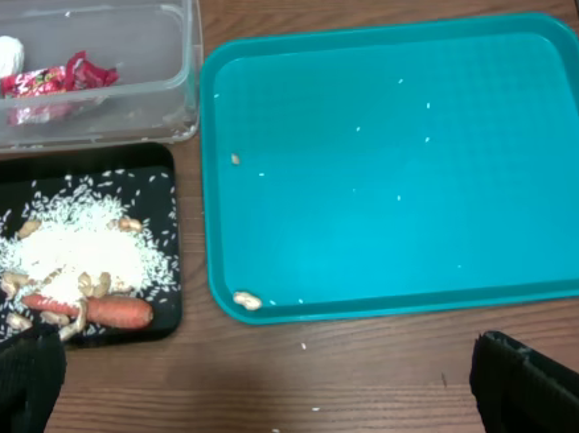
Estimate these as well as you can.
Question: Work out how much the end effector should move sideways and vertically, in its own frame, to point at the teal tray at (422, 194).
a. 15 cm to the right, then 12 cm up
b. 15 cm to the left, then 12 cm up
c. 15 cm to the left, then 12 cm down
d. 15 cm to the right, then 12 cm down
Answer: d

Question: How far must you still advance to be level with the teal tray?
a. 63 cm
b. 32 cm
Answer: b

